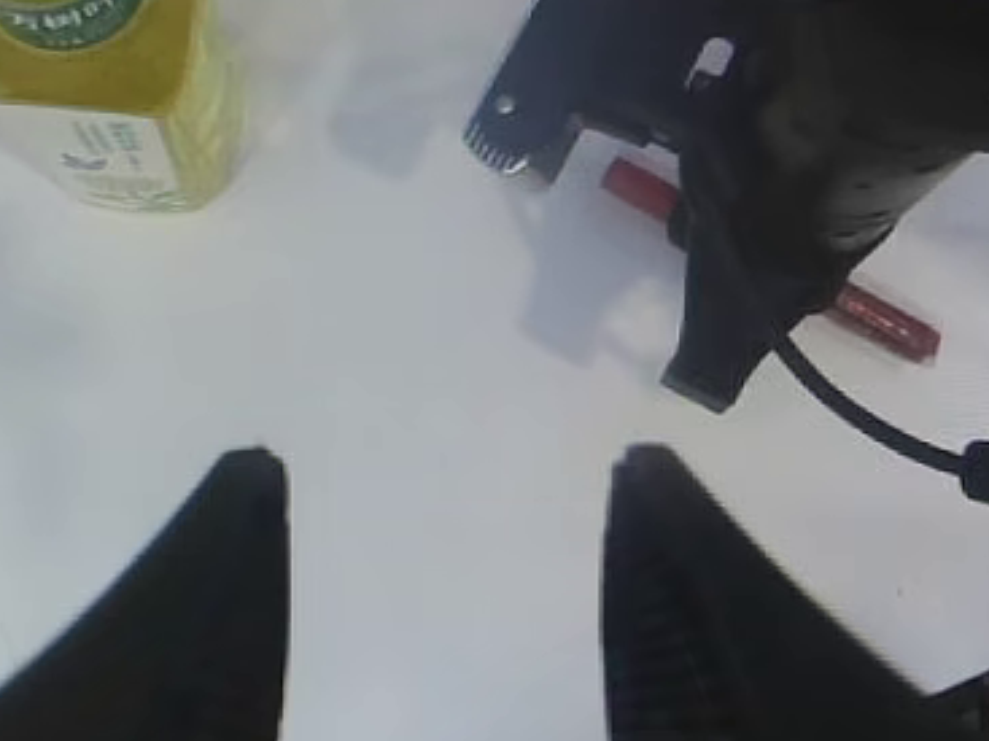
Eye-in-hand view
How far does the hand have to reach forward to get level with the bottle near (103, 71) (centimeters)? Roughly 22.2 cm.
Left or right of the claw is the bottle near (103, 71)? Left.
